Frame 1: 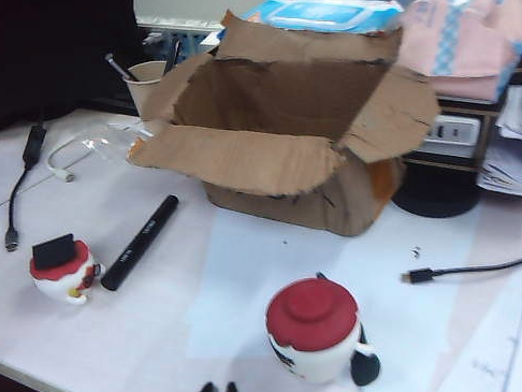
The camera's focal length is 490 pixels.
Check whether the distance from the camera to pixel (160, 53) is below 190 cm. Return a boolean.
True
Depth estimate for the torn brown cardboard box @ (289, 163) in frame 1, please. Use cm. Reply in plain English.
Depth: 40.3 cm.
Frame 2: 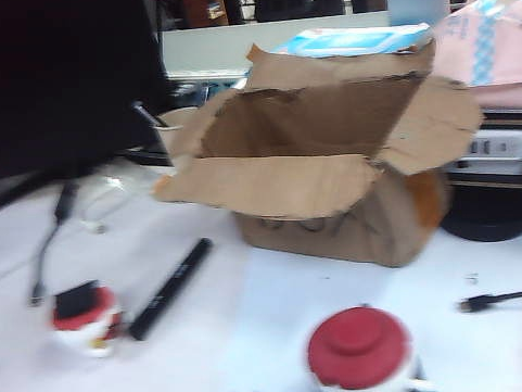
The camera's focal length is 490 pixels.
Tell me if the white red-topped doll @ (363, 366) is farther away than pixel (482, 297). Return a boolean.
False
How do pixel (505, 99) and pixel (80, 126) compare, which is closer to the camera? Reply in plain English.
Going with pixel (505, 99).
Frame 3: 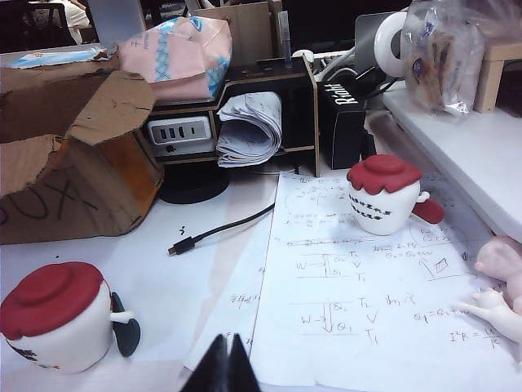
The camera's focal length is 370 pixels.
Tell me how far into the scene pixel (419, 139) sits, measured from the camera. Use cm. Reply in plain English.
46.4 cm, roughly.
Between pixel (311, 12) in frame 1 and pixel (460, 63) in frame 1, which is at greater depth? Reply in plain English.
Pixel (311, 12) in frame 1 is the farther one.
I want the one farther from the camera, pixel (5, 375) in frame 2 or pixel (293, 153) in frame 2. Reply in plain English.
Probably pixel (293, 153) in frame 2.
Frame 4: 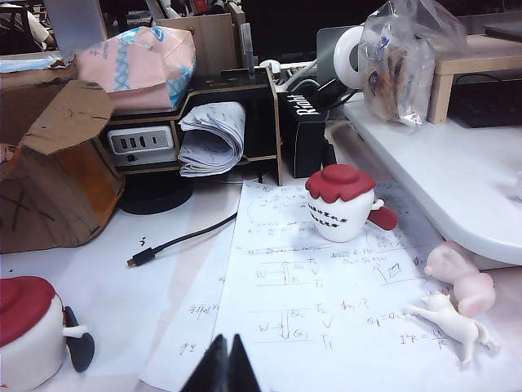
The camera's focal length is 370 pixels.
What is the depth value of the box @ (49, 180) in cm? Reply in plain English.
Roughly 34.9 cm.
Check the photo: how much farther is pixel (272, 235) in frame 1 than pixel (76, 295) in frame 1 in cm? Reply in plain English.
by 7.4 cm
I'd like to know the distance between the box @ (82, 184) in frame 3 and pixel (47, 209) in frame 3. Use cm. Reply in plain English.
Somewhere around 6.4 cm.
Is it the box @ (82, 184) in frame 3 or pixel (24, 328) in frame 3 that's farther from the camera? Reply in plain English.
The box @ (82, 184) in frame 3.
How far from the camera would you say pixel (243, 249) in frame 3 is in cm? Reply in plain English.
37.4 cm from the camera.
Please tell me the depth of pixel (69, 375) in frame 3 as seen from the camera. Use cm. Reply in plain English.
Somewhere near 26.6 cm.
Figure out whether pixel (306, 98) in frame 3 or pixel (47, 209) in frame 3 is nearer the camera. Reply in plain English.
Pixel (47, 209) in frame 3 is nearer the lens.
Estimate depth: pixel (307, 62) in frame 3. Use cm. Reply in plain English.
Somewhere near 56.3 cm.
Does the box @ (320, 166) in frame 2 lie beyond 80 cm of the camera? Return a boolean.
False
